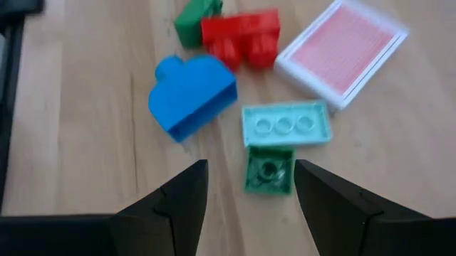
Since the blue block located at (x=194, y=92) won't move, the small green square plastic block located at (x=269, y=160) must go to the left in the image to meet it.
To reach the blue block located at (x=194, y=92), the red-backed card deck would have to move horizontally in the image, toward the left.
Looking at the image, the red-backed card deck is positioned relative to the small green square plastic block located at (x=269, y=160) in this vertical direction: up.
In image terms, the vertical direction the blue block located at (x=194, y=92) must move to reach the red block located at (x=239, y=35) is up.
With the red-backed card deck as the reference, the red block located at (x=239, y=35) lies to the left in the picture.
